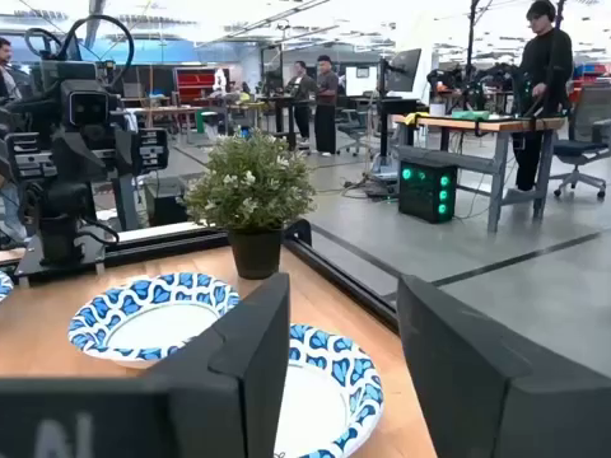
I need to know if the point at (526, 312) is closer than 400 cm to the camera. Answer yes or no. yes
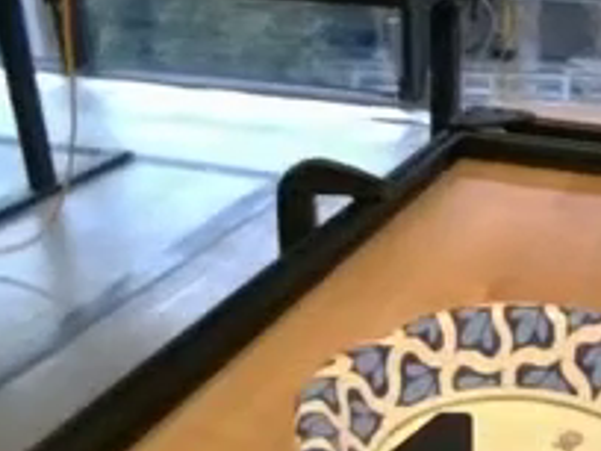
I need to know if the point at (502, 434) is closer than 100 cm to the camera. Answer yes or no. yes
